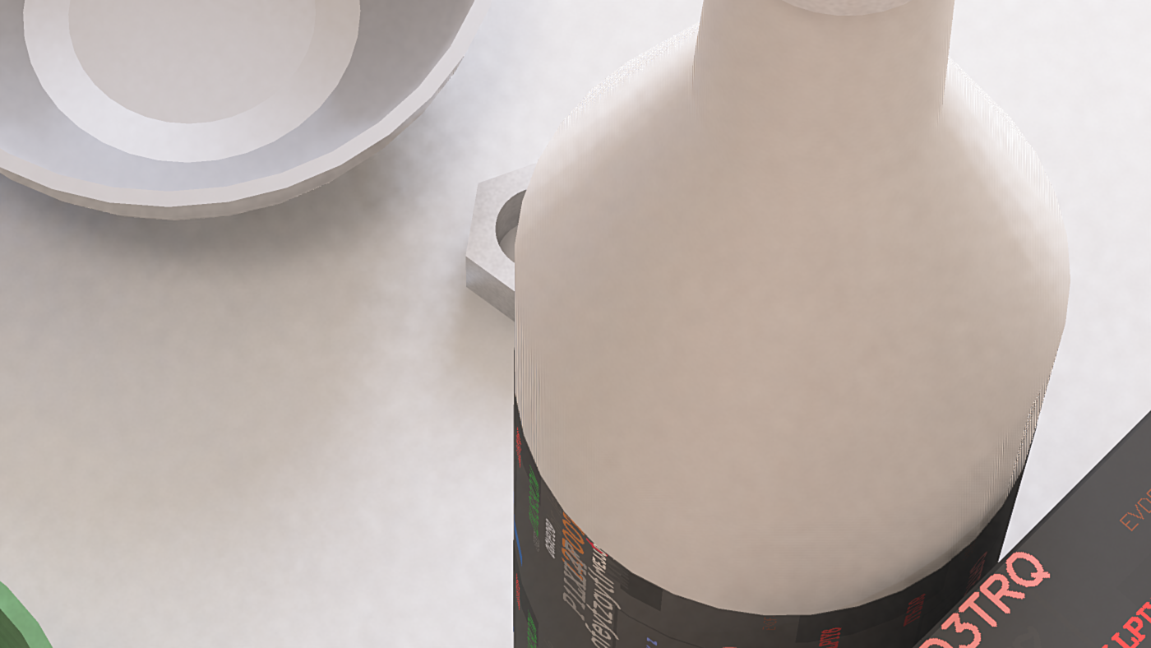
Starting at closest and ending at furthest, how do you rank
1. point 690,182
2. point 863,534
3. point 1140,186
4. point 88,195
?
point 690,182, point 863,534, point 88,195, point 1140,186

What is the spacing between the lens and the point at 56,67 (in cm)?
80.5

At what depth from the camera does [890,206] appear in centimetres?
54.1

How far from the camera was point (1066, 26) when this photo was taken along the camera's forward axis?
0.817 metres

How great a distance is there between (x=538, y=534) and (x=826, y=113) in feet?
0.452

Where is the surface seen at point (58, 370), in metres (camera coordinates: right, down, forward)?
(-0.094, 0.008, 0.785)

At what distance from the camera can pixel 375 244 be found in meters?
0.796

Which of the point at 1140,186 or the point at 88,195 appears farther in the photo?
the point at 1140,186

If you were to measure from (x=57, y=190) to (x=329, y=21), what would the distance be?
0.265ft

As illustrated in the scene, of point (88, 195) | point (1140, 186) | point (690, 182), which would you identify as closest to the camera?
point (690, 182)

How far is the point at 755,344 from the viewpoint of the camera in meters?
0.554

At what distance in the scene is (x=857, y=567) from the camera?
0.594 meters

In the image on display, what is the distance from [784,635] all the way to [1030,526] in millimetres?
169

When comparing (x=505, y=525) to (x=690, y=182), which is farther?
(x=505, y=525)

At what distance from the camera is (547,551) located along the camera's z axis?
0.637 meters

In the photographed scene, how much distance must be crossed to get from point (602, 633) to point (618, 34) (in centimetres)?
20.2

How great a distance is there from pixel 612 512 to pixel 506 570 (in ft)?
0.577

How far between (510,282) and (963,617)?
20.1cm

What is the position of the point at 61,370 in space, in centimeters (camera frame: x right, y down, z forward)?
(-9.3, 0.8, 78.5)

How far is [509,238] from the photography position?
31.37 inches

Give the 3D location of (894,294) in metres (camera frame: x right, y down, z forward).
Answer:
(0.041, -0.004, 0.550)

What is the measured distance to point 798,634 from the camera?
0.614 meters
